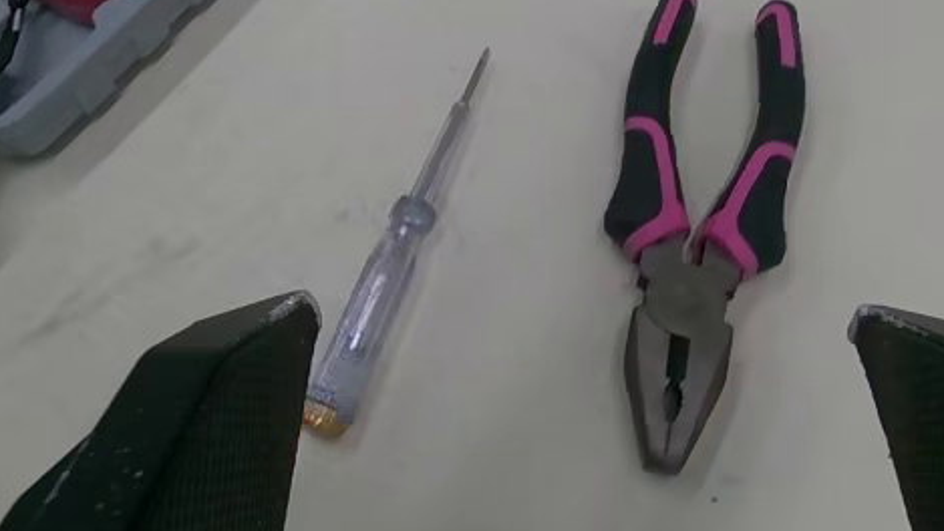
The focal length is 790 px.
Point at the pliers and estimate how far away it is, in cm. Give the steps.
Position in the image: (693, 272)
Opposite edges: (604, 218), (785, 248)
Apparent span = sqrt((785 - 604)^2 + (248 - 218)^2) = 183 px
Actual span: about 4.9 cm
Distance from the camera = focal length * actual span / apparent span = 790 * 4.9 / 183 = 21.2 cm
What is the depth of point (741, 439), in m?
0.199
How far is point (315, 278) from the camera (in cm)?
22.1
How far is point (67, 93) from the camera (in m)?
0.231
